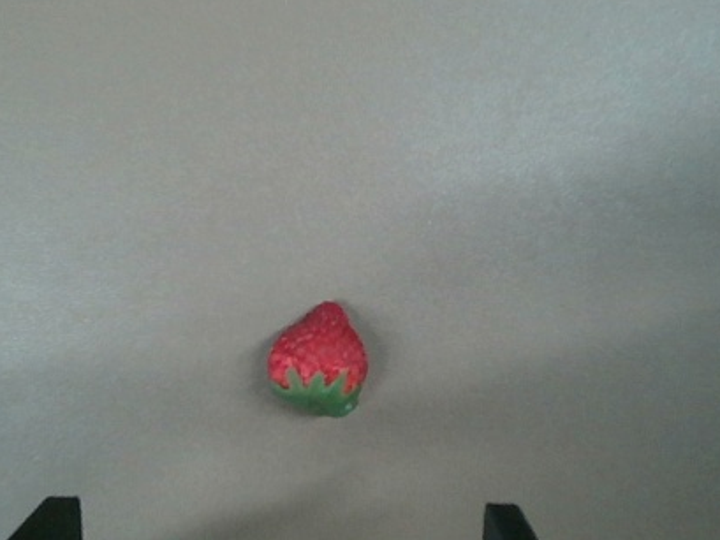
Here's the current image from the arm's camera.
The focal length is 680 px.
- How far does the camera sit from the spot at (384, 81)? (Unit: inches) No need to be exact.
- 9 in.
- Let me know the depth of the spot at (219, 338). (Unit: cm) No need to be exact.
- About 23 cm.
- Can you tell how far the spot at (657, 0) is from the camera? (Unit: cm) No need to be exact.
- About 24 cm from the camera.
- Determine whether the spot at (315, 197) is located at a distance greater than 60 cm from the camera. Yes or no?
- no
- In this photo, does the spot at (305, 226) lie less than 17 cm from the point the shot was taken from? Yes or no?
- no
